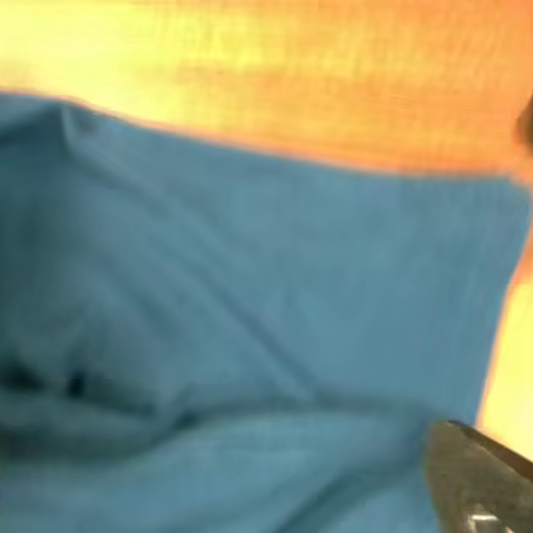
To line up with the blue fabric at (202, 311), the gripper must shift left.
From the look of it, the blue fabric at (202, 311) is 282 mm from the camera.
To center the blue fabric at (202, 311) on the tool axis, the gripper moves 11 mm to the left and 70 mm down.
